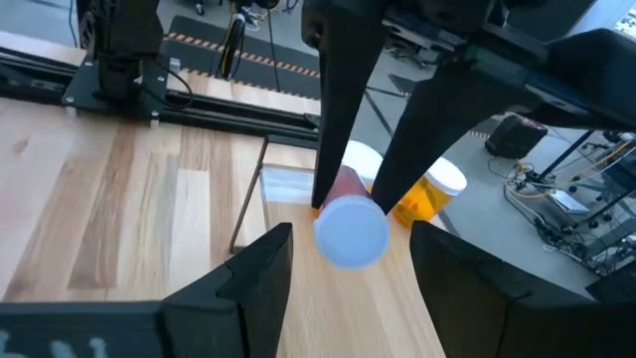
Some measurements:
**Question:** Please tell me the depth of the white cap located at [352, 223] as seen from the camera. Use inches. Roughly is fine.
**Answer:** Roughly 5in.

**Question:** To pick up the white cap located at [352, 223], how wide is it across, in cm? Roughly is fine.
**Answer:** Roughly 3cm.

